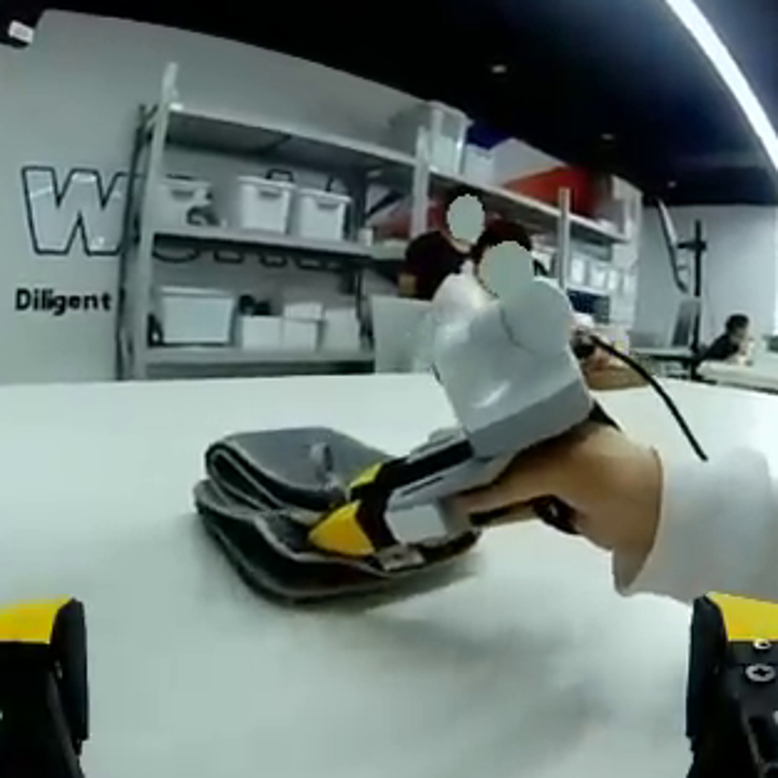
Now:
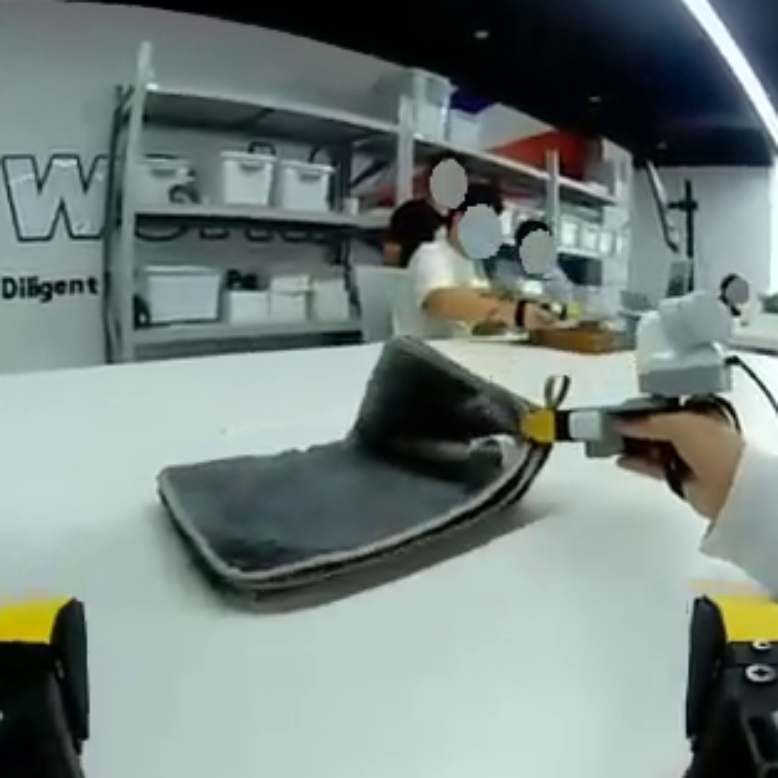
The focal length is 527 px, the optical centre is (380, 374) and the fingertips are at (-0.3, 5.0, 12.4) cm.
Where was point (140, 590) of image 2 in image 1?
[153, 595]
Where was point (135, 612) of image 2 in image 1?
[143, 616]
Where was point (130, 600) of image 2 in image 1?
[140, 604]
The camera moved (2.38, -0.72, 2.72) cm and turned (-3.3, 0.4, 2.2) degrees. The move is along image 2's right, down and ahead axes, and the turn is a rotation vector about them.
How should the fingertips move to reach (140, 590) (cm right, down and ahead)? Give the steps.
Match in image 1: (153, 595)
Lens distortion: too large to triangulate
Estimated depth ≈ 29.0 cm
Right of the camera ≈ -15.3 cm
Down from the camera ≈ 13.7 cm
From the fingertips = (right, down, depth) - fingertips = (-15.3, 13.7, 29.0) - (-0.3, 5.0, 12.4) = (-15.0, 8.7, 16.6) cm
Between the fingers? no
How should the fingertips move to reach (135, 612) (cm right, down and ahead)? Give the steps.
Match in image 1: (143, 616)
Lens distortion: too large to triangulate
Estimated depth ≈ 26.6 cm
Right of the camera ≈ -14.6 cm
Down from the camera ≈ 14.2 cm
From the fingertips = (right, down, depth) - fingertips = (-14.6, 14.2, 26.6) - (-0.3, 5.0, 12.4) = (-14.3, 9.2, 14.2) cm
Between the fingers? no
